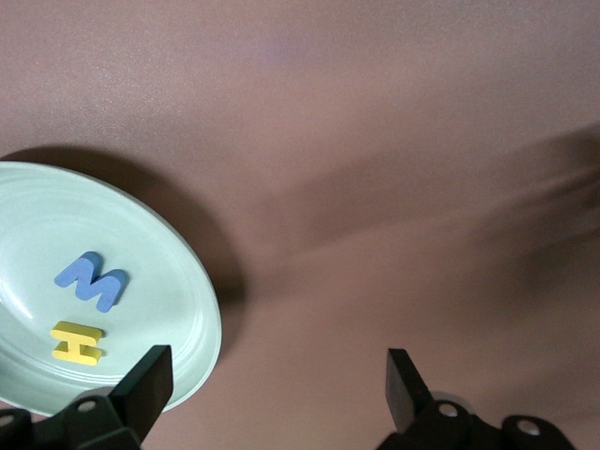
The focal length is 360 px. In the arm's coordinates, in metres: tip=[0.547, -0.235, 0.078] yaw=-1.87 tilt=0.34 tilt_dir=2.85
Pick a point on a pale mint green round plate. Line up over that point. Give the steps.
Pale mint green round plate: at (187, 309)
Spot straight below the gripper: (286, 269)
Offset right in the image ≈ -0.069 m
Offset up in the image ≈ -0.029 m
Image right, in the arm's axes = (cos(yaw), sin(yaw)) = (cos(-1.87), sin(-1.87)) = (-0.295, -0.956)
Image up, in the arm's axes = (-sin(yaw), cos(yaw)) = (0.956, -0.295)
Move = offset right × image right + offset up × image up = -0.069 × (-0.295, -0.956) + (-0.029) × (0.956, -0.295) = (-0.007, 0.075) m
Goal = tip + move = (0.547, -0.235) + (-0.007, 0.075) = (0.540, -0.160) m
Distance to move = √((-0.007)² + 0.075²) = 0.075 m
Lined up before the move (within 0.02 m)? 0.075 ≥ 0.02, so no
